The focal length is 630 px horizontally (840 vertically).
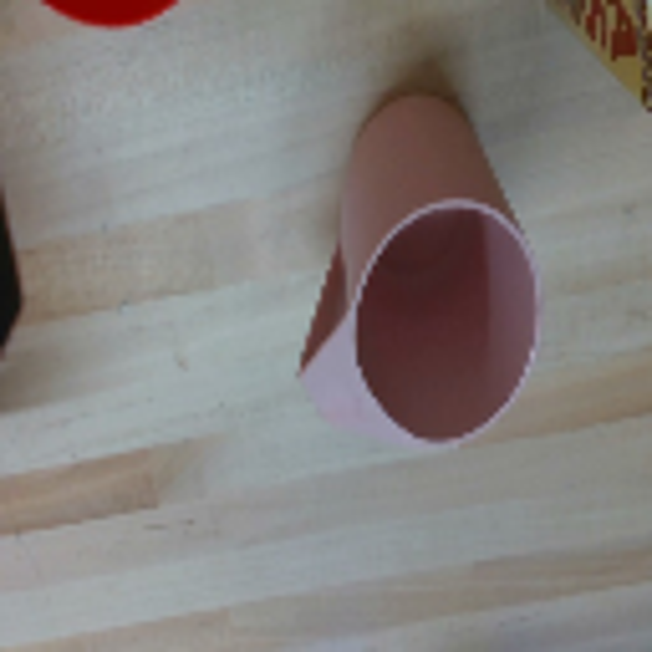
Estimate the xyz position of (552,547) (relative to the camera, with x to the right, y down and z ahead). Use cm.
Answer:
(15.1, 11.2, 42.5)

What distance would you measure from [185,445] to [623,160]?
271mm

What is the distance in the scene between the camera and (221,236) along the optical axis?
1.083ft

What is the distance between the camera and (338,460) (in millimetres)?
391

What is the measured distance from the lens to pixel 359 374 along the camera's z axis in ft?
0.827

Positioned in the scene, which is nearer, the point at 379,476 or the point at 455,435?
the point at 455,435

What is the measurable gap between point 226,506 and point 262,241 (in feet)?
0.463

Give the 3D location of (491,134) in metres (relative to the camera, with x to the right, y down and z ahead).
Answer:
(0.082, -0.071, 0.317)

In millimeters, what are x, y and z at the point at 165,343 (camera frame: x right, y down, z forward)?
(-91, 8, 354)

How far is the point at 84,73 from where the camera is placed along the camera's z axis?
0.977 ft

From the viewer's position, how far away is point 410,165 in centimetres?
26.0

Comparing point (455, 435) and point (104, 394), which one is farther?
point (104, 394)

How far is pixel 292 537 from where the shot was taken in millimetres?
413

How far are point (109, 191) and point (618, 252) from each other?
0.885 ft

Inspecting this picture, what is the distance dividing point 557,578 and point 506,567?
0.122ft

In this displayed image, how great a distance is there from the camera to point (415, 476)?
39.8 cm

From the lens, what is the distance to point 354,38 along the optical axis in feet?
0.972

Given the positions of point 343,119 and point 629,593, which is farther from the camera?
point 629,593

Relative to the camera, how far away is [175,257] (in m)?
0.334

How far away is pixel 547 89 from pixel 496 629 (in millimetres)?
288

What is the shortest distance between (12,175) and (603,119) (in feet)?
0.965
